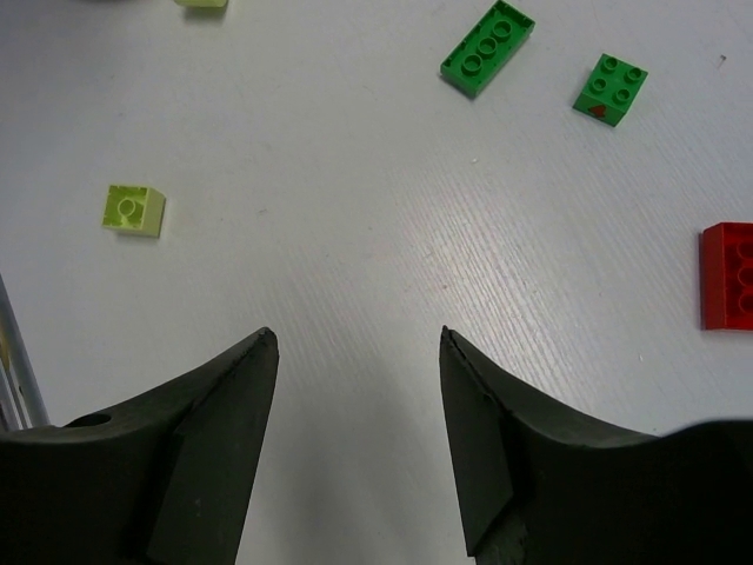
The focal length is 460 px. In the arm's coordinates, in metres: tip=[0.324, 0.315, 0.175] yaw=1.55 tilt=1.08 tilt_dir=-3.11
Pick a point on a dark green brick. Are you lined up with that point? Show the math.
Dark green brick: pixel (477, 59)
Going straight down, the gripper lands at: (390, 359)
Gap right in the image ≈ 0.061 m
Gap up in the image ≈ 0.204 m
Image right, in the arm's axes = (cos(yaw), sin(yaw)) = (cos(1.55), sin(1.55)) = (0.021, 1.000)
Image up, in the arm's axes = (-sin(yaw), cos(yaw)) = (-1.000, 0.021)
Move = gap right × image right + gap up × image up = 0.061 × (0.021, 1.000) + 0.204 × (-1.000, 0.021) = (-0.203, 0.065) m
New position = tip + move = (0.324, 0.315) + (-0.203, 0.065) = (0.121, 0.380) m
Length of the move = √((-0.203)² + 0.065²) = 0.213 m
Lined up (within 0.02 m)? 0.213 ≥ 0.02, so no
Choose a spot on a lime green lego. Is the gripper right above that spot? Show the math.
Lime green lego: pixel (134, 208)
Going straight down, the gripper lands at: (390, 359)
Gap right in the image ≈ -0.177 m
Gap up in the image ≈ 0.101 m
Image right, in the arm's axes = (cos(yaw), sin(yaw)) = (cos(1.55), sin(1.55)) = (0.021, 1.000)
Image up, in the arm's axes = (-sin(yaw), cos(yaw)) = (-1.000, 0.021)
Move = gap right × image right + gap up × image up = -0.177 × (0.021, 1.000) + 0.101 × (-1.000, 0.021) = (-0.105, -0.175) m
New position = tip + move = (0.324, 0.315) + (-0.105, -0.175) = (0.219, 0.140) m
Length of the move = √((-0.105)² + (-0.175)²) = 0.204 m
Lined up (within 0.02 m)? 0.204 ≥ 0.02, so no
